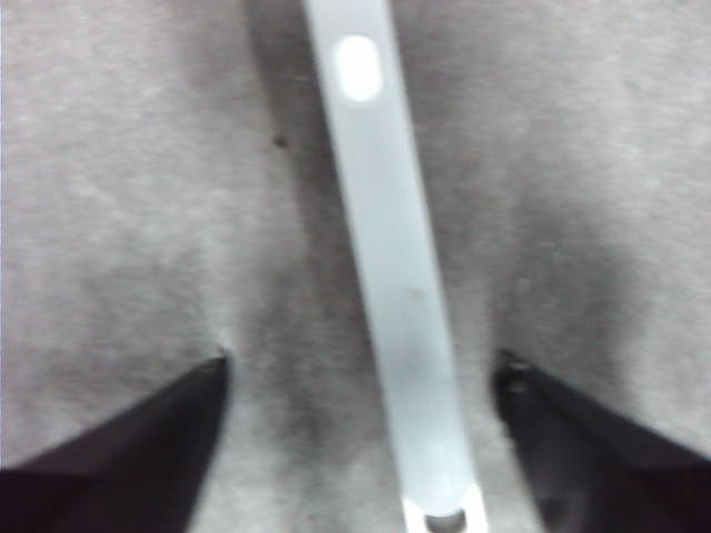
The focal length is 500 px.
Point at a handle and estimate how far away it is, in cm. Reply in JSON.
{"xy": [383, 245], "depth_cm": 11.1}
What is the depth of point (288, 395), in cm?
13.2
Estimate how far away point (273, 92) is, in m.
0.14
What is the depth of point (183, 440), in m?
0.10
